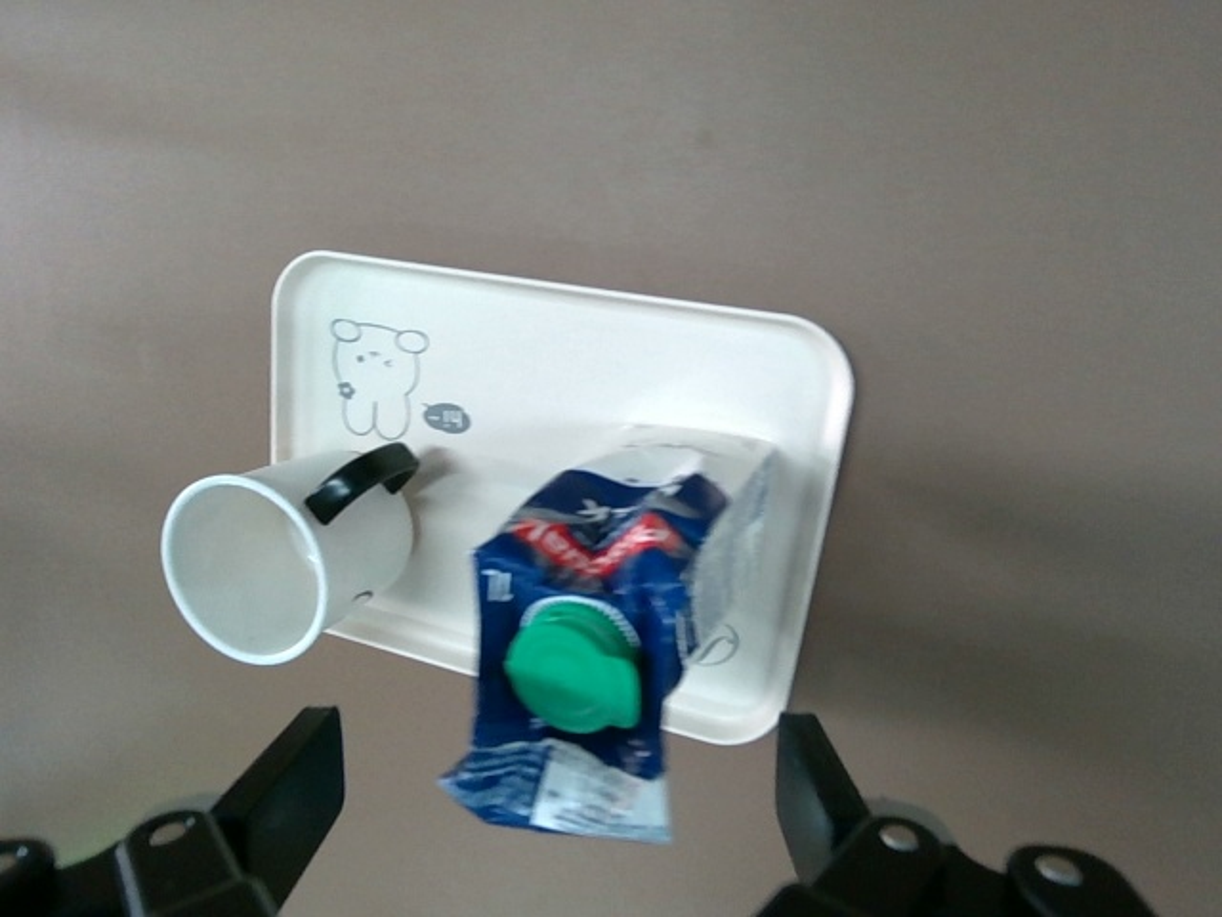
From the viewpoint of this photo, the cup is 40.8 cm away.
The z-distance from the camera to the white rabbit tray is 38.2 cm.
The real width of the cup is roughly 8.6 cm.
